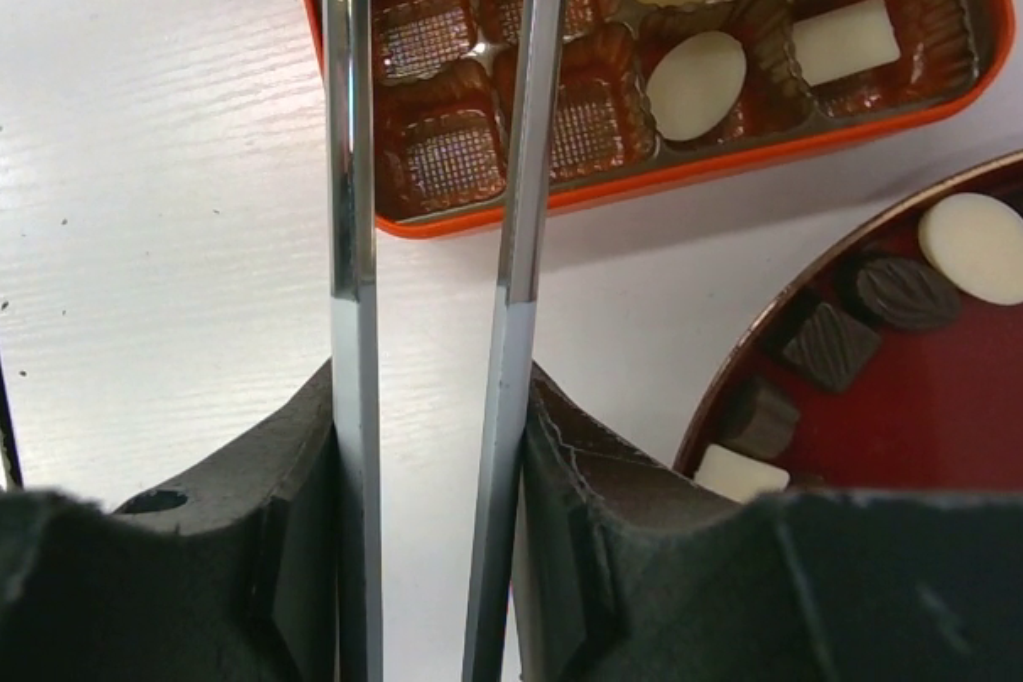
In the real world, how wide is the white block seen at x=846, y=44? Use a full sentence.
The span of the white block seen at x=846, y=44 from edge to edge is 1.9 cm.
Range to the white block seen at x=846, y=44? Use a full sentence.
The distance from the camera to the white block seen at x=846, y=44 is 21.3 cm.
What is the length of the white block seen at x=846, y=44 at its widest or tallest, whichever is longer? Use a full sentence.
The span of the white block seen at x=846, y=44 along its longest direction is 2.8 cm.
